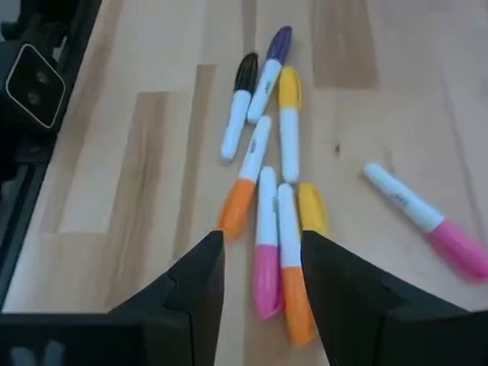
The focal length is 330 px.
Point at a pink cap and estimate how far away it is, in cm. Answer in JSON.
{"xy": [464, 252], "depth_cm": 17.1}
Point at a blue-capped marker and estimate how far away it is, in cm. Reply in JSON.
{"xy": [278, 50], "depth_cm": 24.1}
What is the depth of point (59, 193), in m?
0.219
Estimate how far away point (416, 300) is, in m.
0.061
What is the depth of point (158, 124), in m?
0.235
